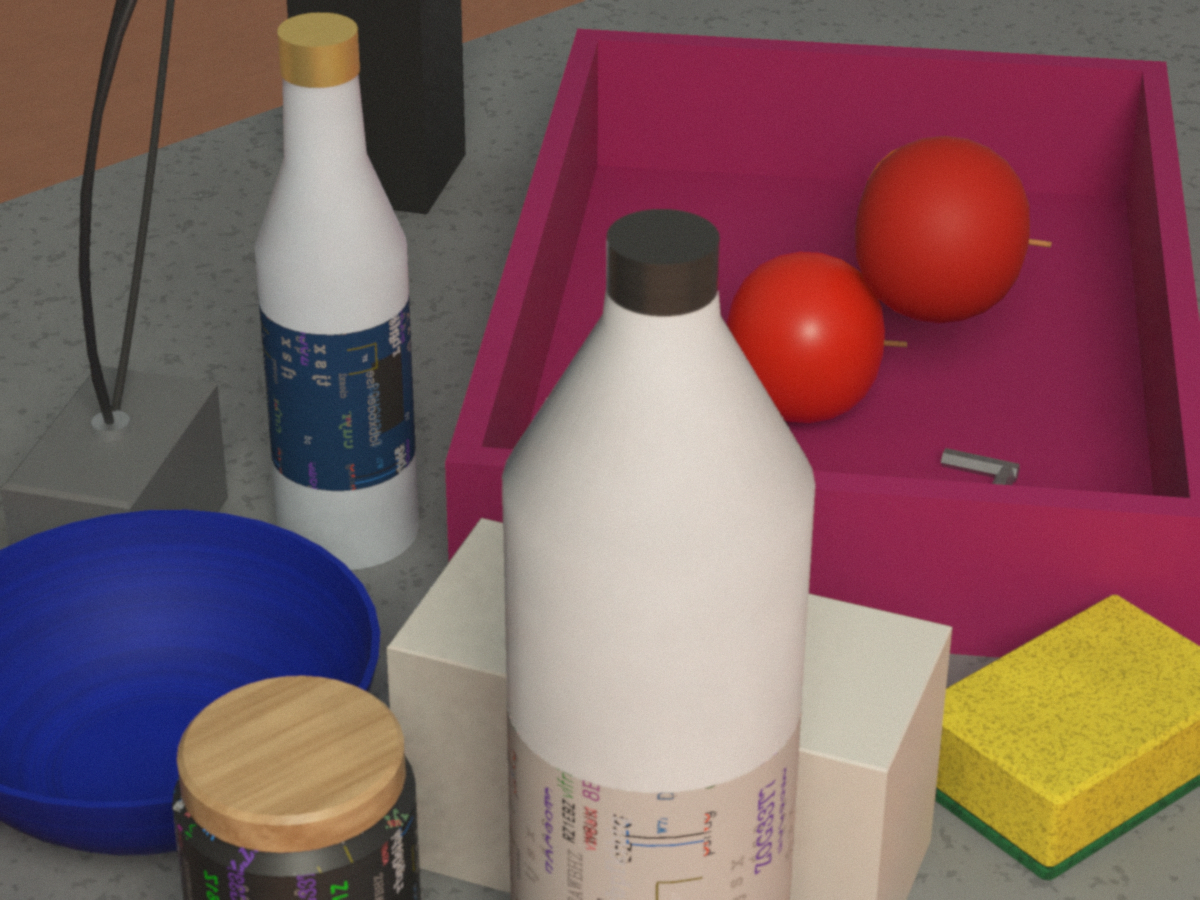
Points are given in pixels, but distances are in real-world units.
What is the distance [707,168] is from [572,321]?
0.548ft

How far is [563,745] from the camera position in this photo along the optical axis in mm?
744

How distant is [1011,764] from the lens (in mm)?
928

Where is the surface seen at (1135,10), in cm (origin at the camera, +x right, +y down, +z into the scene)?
(31.7, -26.1, 154.8)

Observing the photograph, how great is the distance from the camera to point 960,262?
110.4 centimetres

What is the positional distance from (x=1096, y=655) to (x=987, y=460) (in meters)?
0.17

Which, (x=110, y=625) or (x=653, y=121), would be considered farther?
(x=653, y=121)

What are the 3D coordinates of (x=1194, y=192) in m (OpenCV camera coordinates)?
(0.310, -0.134, 1.362)

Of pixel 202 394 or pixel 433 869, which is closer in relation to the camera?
pixel 433 869

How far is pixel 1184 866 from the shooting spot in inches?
37.07

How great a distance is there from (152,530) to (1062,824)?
366mm

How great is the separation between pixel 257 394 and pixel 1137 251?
0.43 meters

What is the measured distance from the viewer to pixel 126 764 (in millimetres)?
979

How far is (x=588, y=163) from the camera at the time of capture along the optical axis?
52.55 inches

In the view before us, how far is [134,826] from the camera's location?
0.89m

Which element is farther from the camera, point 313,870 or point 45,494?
point 45,494

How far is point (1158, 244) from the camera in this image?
118.0 centimetres
